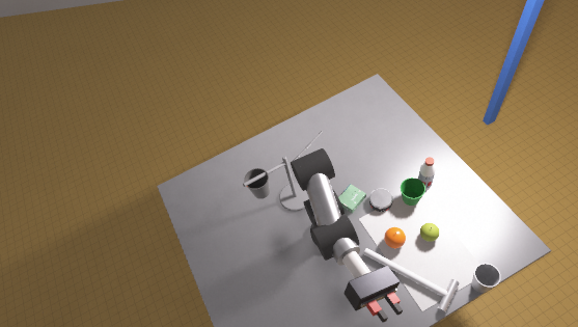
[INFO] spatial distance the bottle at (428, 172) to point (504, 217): 0.31 m
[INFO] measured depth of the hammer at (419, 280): 1.36 m
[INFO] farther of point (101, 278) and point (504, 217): point (101, 278)
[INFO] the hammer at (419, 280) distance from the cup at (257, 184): 0.63 m
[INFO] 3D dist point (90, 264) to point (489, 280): 2.17 m
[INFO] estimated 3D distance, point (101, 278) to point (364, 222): 1.70 m
